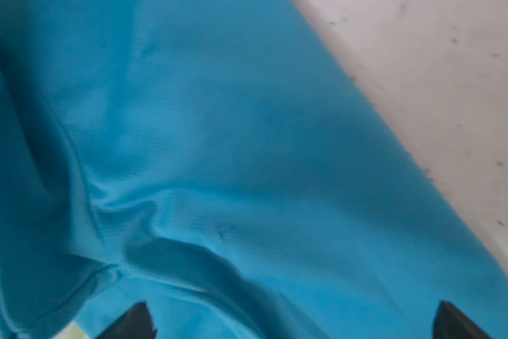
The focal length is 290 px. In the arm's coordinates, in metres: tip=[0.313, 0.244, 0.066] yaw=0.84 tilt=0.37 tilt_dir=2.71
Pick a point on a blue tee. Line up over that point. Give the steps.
Blue tee: at (200, 105)
Where the gripper would land: (299, 255)
Error right in the image ≈ -0.044 m
Error up in the image ≈ 0.067 m
Image right, in the arm's axes = (cos(yaw), sin(yaw)) = (cos(0.84), sin(0.84)) = (0.667, 0.745)
Image up, in the arm's axes = (-sin(yaw), cos(yaw)) = (-0.745, 0.667)
Move = error right × image right + error up × image up = -0.044 × (0.667, 0.745) + 0.067 × (-0.745, 0.667) = (-0.079, 0.012) m
Target = tip + move = (0.313, 0.244) + (-0.079, 0.012) = (0.234, 0.256) m
Distance to move = √((-0.079)² + 0.012²) = 0.080 m
Lined up before the move (within 0.02 m)? 0.080 ≥ 0.02, so no
